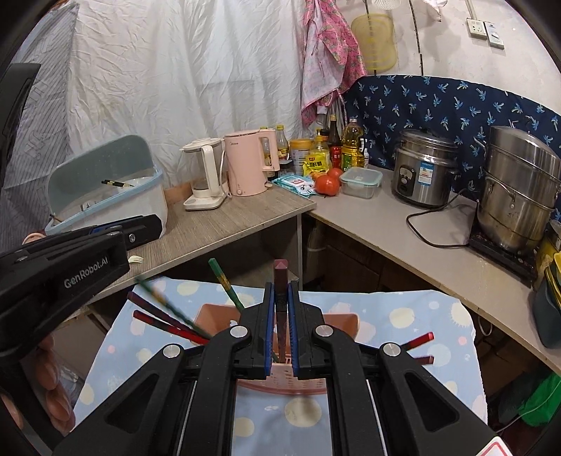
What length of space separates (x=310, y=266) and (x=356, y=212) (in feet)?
1.223

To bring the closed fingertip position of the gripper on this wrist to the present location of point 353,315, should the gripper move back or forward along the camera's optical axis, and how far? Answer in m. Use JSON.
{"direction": "forward", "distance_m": 0.095}

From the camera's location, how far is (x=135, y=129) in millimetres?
576

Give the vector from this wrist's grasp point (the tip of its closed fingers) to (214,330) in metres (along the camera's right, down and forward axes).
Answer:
(-0.094, 0.093, 0.138)

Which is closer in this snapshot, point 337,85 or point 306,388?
point 306,388

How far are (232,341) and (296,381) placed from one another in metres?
0.214

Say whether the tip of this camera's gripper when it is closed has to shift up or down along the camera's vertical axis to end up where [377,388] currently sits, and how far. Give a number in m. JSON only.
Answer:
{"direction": "down", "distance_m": 0.019}

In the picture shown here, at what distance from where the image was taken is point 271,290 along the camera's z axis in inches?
4.46

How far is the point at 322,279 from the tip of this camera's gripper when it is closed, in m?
0.932

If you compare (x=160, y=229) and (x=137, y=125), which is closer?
(x=160, y=229)

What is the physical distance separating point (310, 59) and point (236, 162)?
70.1 cm

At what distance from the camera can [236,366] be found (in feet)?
0.213

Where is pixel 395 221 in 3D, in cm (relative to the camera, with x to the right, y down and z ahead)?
(35.0, -4.4, 60.9)

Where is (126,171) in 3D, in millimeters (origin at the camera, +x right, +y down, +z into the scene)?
(-513, -213, 557)

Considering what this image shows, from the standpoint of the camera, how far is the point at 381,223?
608mm

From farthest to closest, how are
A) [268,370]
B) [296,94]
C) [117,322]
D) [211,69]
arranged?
1. [296,94]
2. [211,69]
3. [117,322]
4. [268,370]

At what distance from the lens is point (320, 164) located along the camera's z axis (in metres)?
0.854

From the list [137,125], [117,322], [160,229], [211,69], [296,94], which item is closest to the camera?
[160,229]

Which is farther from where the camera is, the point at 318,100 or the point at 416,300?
the point at 318,100

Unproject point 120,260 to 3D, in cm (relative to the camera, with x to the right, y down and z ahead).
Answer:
(-7.2, 1.1, 7.7)

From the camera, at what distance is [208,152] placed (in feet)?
1.993

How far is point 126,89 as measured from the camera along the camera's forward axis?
0.471 meters

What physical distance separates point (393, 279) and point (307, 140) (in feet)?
2.173

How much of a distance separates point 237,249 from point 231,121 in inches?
23.72

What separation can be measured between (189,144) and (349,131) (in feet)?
2.126

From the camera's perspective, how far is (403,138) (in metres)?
0.627

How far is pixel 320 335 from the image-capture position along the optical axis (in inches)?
2.94
